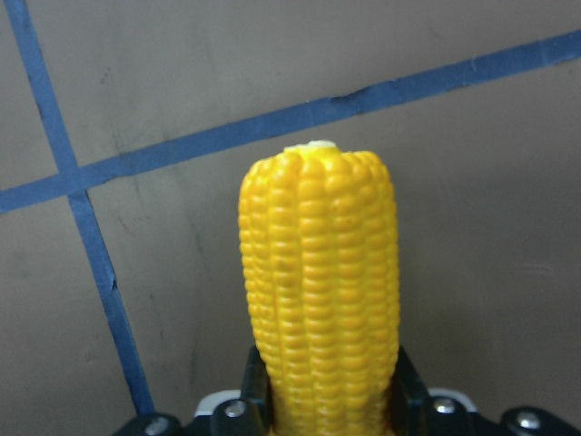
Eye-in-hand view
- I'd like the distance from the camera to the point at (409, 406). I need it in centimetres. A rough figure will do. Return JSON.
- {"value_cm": 12}
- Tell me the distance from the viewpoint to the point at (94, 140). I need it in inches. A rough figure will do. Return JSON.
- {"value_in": 7}
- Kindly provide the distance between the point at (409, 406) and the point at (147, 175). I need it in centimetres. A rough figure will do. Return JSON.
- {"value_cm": 14}
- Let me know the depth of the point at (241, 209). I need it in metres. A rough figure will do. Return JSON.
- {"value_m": 0.13}
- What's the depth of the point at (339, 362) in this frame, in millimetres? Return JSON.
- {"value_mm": 124}
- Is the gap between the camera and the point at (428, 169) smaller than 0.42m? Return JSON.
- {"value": true}
